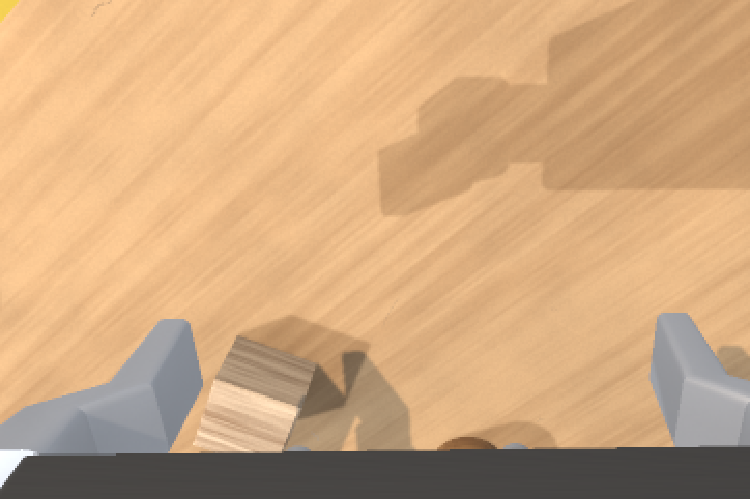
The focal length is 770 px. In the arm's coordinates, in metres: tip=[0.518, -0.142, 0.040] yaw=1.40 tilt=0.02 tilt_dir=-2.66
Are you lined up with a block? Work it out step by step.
Block: pixel (253, 400)
Going straight down, the gripper lands at: (436, 244)
Offset right in the image ≈ -0.052 m
Offset up in the image ≈ -0.037 m
Image right, in the arm's axes = (cos(yaw), sin(yaw)) = (cos(1.40), sin(1.40)) = (0.170, 0.985)
Image up, in the arm's axes = (-sin(yaw), cos(yaw)) = (-0.985, 0.170)
Move = offset right × image right + offset up × image up = -0.052 × (0.170, 0.985) + (-0.037) × (-0.985, 0.170) = (0.028, -0.058) m
Target = tip + move = (0.518, -0.142) + (0.028, -0.058) = (0.546, -0.200) m
Distance to move = √(0.028² + (-0.058)²) = 0.064 m
Lined up (within 0.02 m)? 0.064 ≥ 0.02, so no
